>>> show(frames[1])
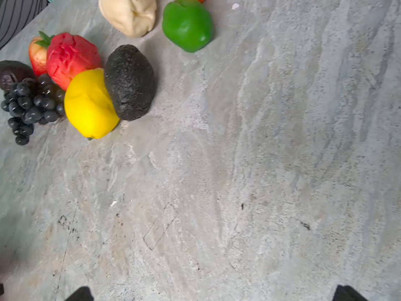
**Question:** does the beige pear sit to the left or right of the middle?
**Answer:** left

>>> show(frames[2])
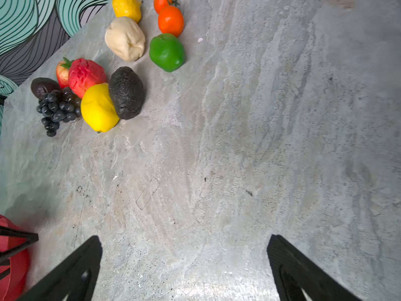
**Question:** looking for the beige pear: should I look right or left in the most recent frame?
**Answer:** left

